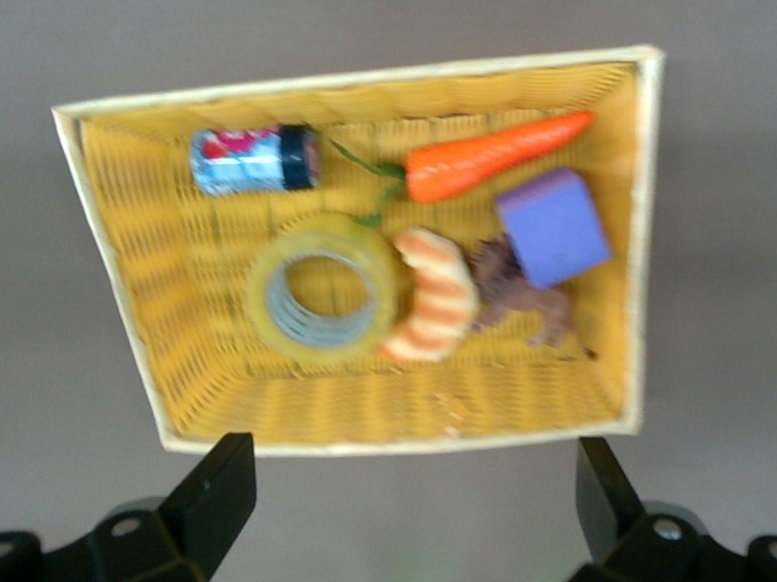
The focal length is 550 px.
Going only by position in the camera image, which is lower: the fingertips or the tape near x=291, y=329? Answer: The fingertips are lower in the camera image.
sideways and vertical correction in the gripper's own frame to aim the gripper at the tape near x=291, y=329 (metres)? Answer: It's 0.117 m left and 0.033 m down.
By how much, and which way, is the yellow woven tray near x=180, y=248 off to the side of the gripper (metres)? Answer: I'd say 0.212 m left.
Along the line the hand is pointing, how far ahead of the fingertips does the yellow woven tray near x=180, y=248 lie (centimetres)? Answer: 28.9 cm more.
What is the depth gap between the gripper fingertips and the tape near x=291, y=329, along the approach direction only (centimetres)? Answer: Looks like 26.6 cm.
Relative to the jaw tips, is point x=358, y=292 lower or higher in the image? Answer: In the image, point x=358, y=292 appears higher than the jaw tips.
